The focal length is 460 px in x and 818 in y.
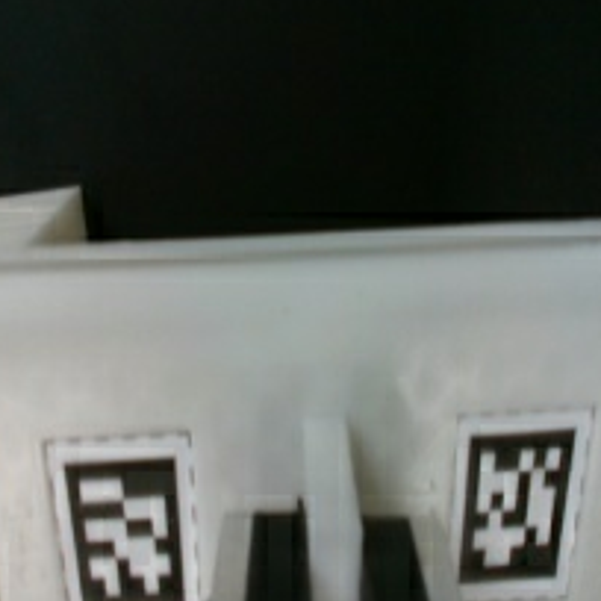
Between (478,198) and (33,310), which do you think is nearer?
(33,310)

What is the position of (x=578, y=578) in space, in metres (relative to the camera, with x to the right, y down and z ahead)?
(0.074, 0.041, 0.124)

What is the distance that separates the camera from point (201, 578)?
119 mm

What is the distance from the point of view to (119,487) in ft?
0.372

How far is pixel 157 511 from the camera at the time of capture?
0.377 ft

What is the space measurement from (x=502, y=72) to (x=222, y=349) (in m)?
0.092

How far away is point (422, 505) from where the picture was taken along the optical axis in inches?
4.63

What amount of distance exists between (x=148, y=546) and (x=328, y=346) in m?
0.054

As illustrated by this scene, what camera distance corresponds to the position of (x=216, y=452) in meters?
0.112

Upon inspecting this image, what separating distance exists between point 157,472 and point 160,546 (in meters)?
0.012

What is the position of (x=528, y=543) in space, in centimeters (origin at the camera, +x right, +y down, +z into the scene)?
(5.9, 3.5, 12.1)

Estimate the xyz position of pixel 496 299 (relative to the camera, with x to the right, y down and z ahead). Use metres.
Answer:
(0.045, 0.000, 0.107)

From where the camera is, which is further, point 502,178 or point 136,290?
point 502,178

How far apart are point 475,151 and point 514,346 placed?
0.043 m

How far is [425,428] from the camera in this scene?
0.113 m

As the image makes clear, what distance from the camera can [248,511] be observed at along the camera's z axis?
0.116 m

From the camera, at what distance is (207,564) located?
0.118 metres

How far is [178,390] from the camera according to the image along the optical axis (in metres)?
0.109

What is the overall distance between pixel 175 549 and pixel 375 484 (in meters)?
0.051

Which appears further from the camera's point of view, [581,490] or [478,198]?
[478,198]

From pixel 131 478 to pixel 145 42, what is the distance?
66mm
